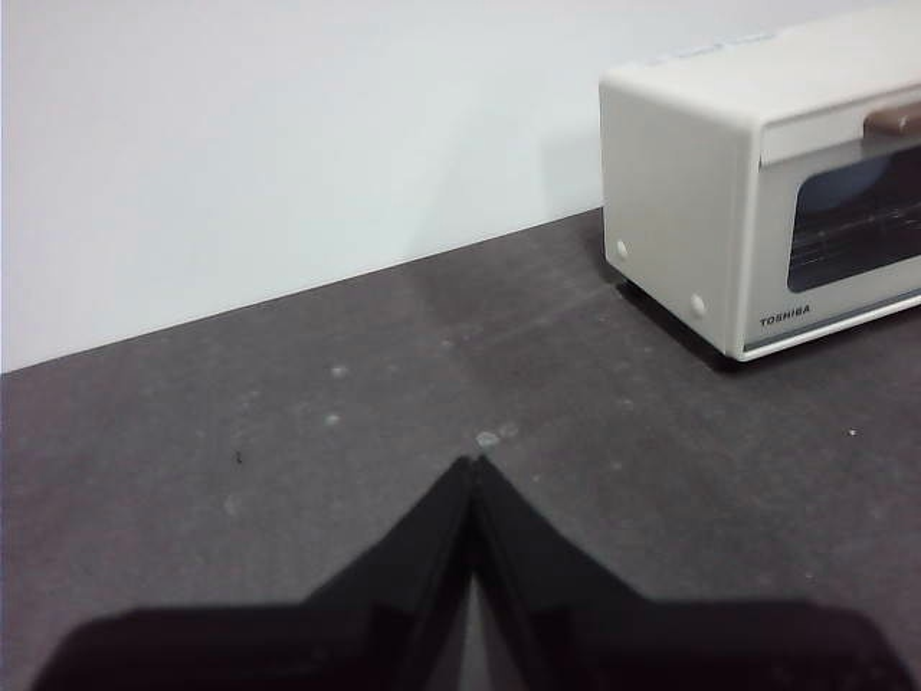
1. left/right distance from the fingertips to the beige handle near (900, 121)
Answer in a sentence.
Centering the tool tip on the beige handle near (900, 121) calls for a sideways translation of 251 millimeters right.
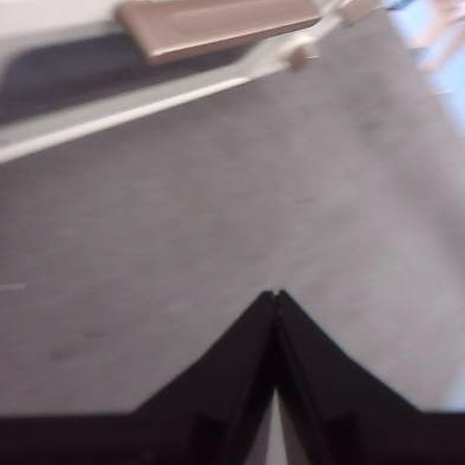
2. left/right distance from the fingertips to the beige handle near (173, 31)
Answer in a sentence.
Centering the tool tip on the beige handle near (173, 31) calls for a sideways translation of 47 millimeters left.
